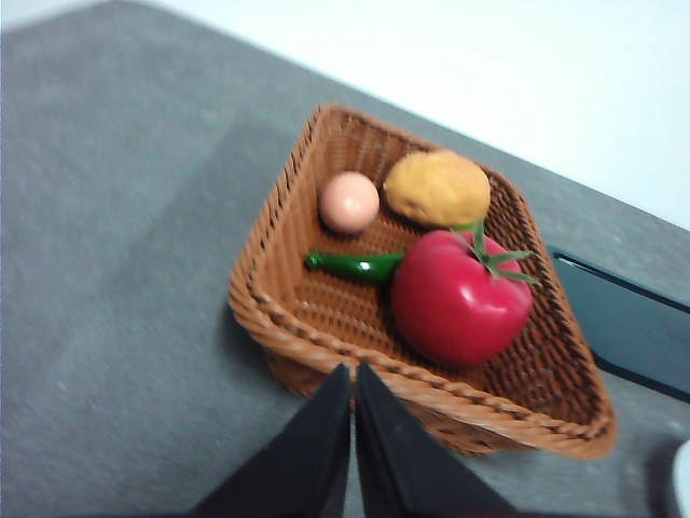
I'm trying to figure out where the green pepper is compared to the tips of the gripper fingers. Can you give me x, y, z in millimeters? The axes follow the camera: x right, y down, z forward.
[0, -26, 192]
